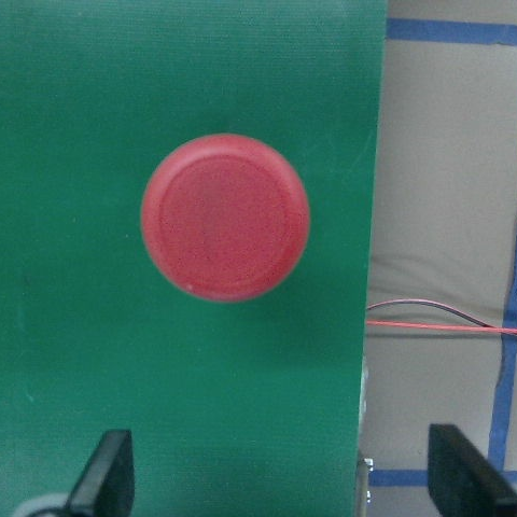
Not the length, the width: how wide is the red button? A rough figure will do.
2 in

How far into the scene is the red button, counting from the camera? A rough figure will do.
6 in

